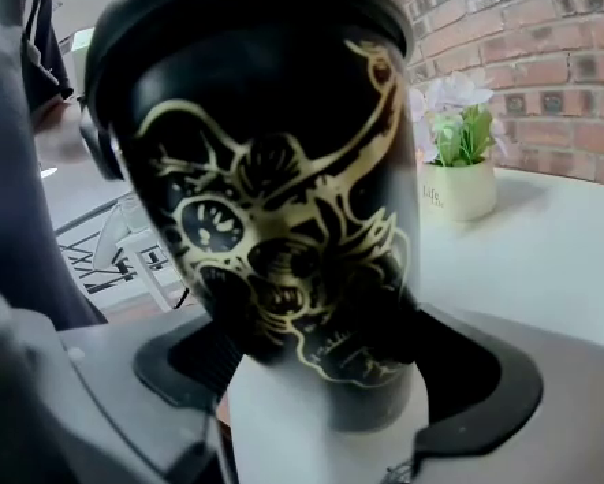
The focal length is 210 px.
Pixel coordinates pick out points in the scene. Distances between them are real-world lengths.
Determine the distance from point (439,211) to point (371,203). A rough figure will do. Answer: 27 cm
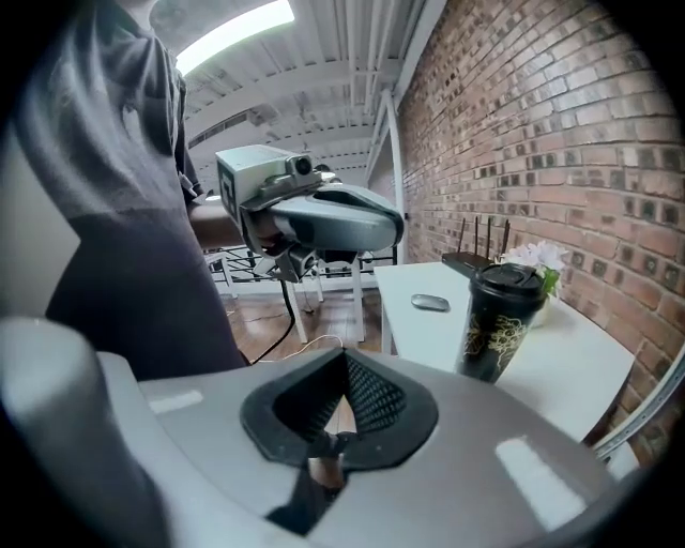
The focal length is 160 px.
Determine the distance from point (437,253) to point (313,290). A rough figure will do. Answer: 169 cm
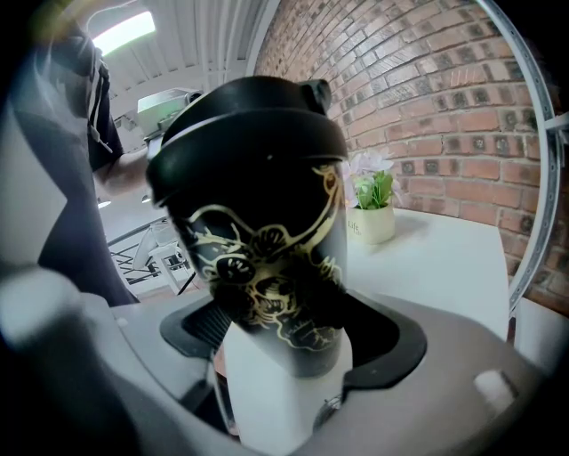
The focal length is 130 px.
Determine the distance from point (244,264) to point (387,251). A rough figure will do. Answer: 29 cm
